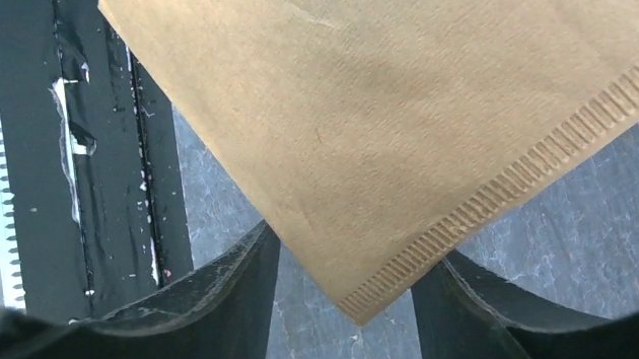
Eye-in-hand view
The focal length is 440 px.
Question: Horizontally speaking, is the thin light-brown paper coffee filter right of the tool tip? Answer yes or no.
Answer: Yes

